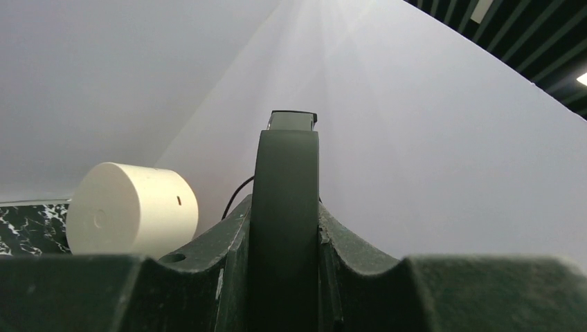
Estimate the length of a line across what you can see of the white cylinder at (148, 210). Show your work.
True size ≈ 28.3 cm
Endpoints: (69, 206), (197, 214)
Apparent size = √((197 - 69)² + (214 - 206)²) = 128 px
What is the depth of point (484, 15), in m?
2.31
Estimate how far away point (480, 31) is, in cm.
244.6
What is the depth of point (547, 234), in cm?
63.6
